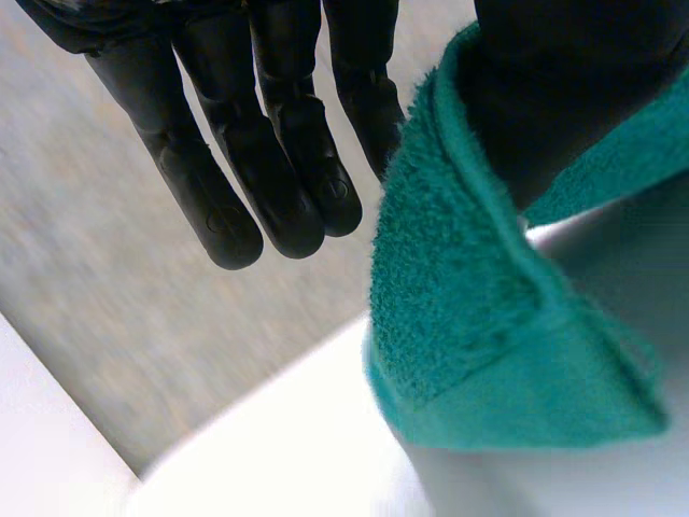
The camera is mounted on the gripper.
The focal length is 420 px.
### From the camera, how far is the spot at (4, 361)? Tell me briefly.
The camera depth at the spot at (4, 361) is 51.2 cm.

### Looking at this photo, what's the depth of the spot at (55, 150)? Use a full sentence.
Looking through the camera, the spot at (55, 150) is about 56.1 cm away.

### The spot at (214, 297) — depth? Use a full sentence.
Along the camera's viewing axis, the spot at (214, 297) is 61.4 cm out.

